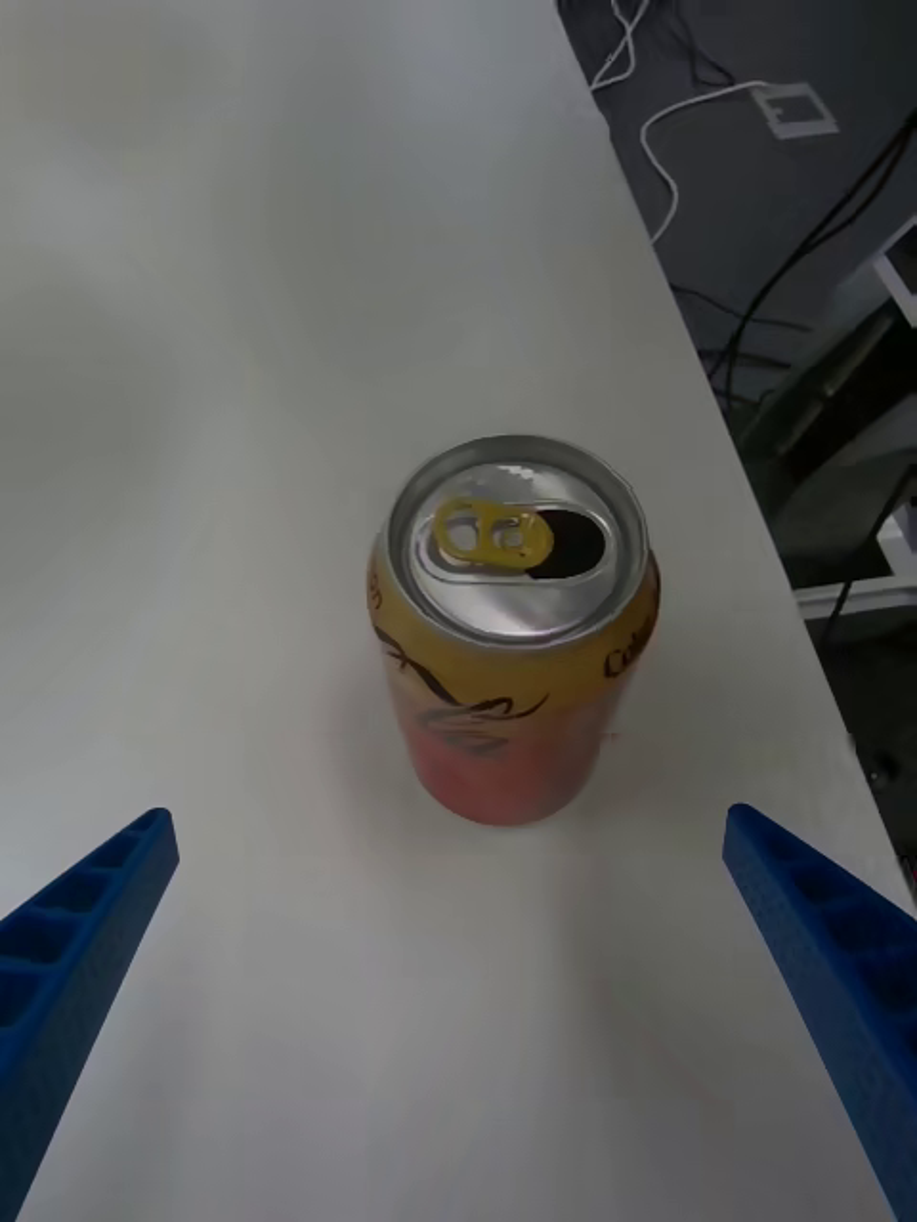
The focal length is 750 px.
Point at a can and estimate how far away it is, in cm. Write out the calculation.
Pixel: (507, 617)
Endpoints: (369, 565), (628, 679)
Span in the image = √((628 - 369)² + (679 - 565)²) = 283 px
Physical span ≈ 6.0 cm
Distance = focal length · physical span / span in the image = 750 · 6.0 / 283 = 15.9 cm
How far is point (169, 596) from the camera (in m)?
0.299
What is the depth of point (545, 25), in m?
0.512
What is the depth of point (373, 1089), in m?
0.216
